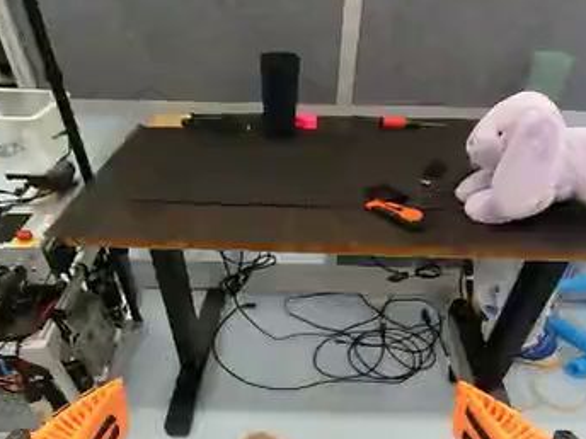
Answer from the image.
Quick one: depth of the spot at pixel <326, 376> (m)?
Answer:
1.178 m.
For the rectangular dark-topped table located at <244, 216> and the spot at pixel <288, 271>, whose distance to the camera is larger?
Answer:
The spot at pixel <288, 271> is further away.
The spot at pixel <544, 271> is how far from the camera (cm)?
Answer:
The depth is 90.2 cm.
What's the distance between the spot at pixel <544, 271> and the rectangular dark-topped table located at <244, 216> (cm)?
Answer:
Looks like 67.5 cm.
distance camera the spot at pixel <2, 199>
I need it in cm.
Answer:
100.4 cm from the camera.
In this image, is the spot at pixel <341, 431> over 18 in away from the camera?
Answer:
Yes.
